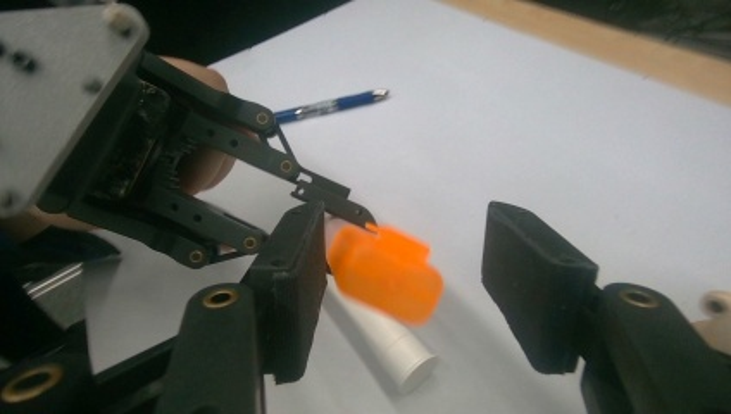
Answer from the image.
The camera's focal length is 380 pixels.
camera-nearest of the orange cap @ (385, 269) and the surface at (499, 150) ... the orange cap @ (385, 269)
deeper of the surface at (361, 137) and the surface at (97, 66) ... the surface at (361, 137)
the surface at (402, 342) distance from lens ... 20.1 centimeters
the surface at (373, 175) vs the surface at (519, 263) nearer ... the surface at (519, 263)
